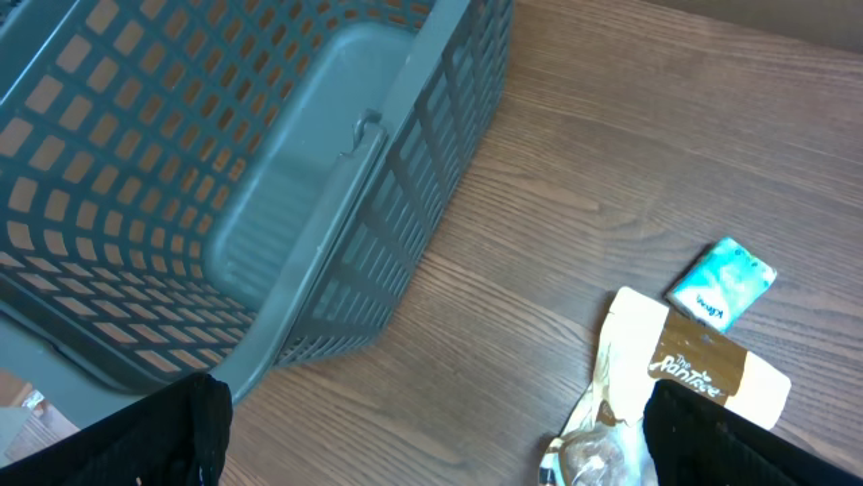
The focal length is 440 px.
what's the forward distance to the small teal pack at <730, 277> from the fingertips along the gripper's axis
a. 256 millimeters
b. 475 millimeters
a
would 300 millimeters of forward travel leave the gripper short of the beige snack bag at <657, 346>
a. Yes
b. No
b
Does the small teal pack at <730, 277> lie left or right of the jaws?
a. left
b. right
b
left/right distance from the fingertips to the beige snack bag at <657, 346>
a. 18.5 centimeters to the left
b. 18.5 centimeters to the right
b
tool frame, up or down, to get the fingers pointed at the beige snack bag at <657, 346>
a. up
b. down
b
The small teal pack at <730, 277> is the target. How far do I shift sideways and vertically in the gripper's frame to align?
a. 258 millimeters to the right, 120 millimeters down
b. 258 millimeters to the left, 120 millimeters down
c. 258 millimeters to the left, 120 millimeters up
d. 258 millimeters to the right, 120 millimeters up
a
